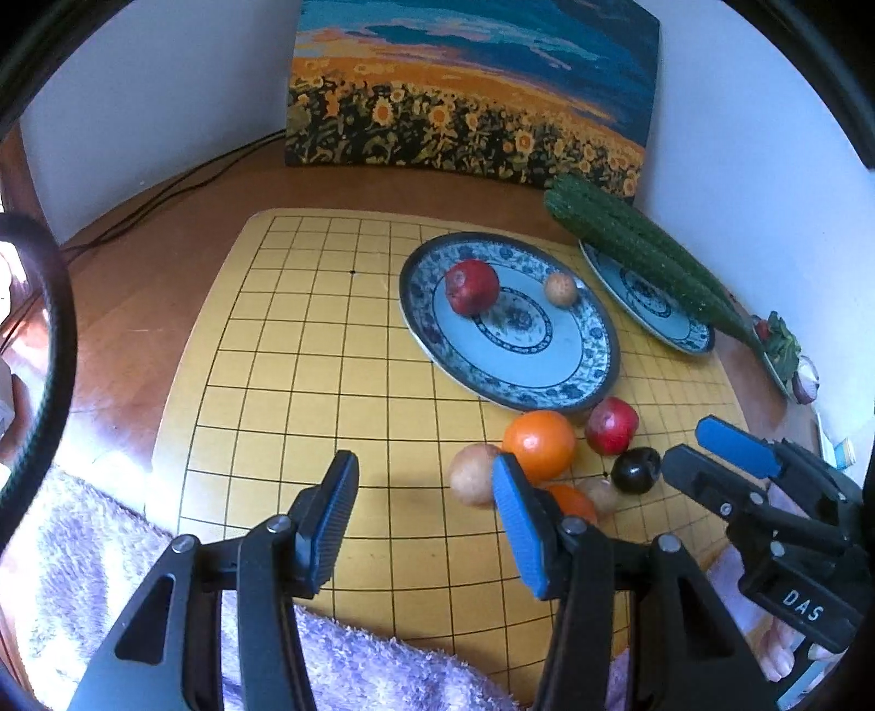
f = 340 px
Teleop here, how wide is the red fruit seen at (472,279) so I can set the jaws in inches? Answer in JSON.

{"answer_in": 1.3}

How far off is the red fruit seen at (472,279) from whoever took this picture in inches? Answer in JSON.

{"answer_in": 7.0}

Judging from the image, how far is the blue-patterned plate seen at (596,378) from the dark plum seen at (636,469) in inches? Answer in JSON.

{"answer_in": 2.5}

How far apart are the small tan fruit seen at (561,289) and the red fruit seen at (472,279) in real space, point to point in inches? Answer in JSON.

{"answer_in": 2.9}

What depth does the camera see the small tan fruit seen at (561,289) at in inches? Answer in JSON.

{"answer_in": 8.2}

